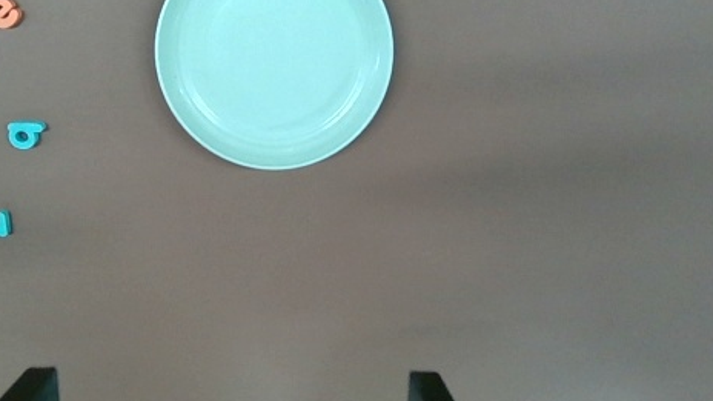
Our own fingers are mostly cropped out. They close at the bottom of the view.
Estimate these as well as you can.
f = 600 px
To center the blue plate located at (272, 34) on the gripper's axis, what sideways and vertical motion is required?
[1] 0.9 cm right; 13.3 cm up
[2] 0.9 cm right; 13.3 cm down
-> [1] 0.9 cm right; 13.3 cm up
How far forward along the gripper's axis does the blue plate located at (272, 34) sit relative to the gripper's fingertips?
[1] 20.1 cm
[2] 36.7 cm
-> [2] 36.7 cm
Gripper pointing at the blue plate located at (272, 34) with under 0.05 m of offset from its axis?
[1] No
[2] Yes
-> [1] No
